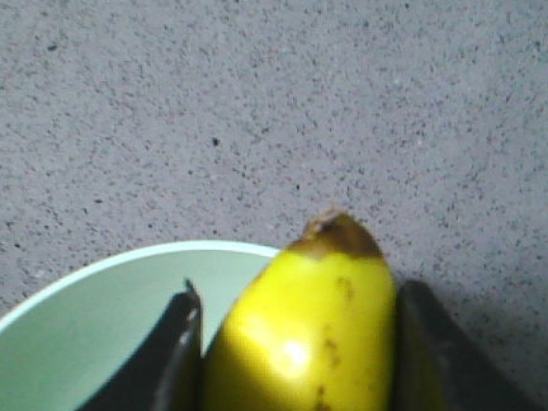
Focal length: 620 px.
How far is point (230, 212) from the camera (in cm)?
32.1
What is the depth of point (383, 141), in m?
0.331
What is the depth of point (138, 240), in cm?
31.9
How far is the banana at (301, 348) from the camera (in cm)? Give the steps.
Actual size ≈ 2.8 cm
Opposite edges: (213, 339), (392, 359)
Size in pixels = √((392 − 213)² + (359 − 339)²) = 180 px
Distance = focal length × actual size ÷ size in pixels = 620 × 2.8 ÷ 180 = 9.6 cm
